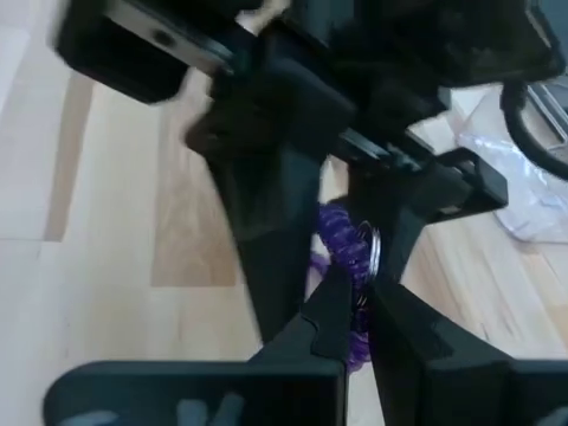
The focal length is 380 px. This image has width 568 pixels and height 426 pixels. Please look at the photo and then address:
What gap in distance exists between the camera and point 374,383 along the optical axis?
0.719 feet

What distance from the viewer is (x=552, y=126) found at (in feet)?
1.743

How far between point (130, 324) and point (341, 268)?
0.451 ft

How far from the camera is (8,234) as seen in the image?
0.671 ft

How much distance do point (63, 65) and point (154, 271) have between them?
0.561 ft

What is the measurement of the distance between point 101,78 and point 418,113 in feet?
0.361

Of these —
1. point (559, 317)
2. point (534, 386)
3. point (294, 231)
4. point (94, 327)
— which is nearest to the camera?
point (534, 386)

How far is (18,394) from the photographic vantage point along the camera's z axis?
0.168 metres

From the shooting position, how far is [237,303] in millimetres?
221

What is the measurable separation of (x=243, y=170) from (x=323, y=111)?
1.41 inches

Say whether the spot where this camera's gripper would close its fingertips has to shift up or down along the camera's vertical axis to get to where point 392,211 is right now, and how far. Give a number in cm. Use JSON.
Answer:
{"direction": "up", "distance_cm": 2.0}

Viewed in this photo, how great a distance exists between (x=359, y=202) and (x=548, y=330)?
0.246 meters

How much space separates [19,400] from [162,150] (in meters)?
0.158

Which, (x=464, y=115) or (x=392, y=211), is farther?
(x=464, y=115)

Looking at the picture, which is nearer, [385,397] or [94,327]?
[385,397]

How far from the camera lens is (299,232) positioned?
0.372 ft

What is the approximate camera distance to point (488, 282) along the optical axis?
0.981 feet

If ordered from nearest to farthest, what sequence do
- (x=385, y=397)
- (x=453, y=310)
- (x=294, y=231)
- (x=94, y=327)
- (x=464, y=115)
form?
(x=385, y=397) < (x=294, y=231) < (x=94, y=327) < (x=453, y=310) < (x=464, y=115)

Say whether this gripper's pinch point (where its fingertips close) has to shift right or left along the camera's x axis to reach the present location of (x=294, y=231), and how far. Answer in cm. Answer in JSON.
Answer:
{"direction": "left", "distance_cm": 1.8}

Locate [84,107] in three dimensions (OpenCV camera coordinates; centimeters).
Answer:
(-13.1, -7.0, 26.7)

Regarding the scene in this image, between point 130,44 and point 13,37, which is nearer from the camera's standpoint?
point 130,44

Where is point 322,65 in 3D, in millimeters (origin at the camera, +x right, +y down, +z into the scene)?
(12, -46, 120)

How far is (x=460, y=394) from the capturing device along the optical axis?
0.147 feet

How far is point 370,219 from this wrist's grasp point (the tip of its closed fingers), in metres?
0.047

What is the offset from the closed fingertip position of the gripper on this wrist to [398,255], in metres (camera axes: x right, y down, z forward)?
(0.020, -0.004, 0.029)

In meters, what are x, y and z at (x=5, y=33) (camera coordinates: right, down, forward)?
(-0.190, -0.123, 0.282)

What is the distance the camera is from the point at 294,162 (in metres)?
0.114
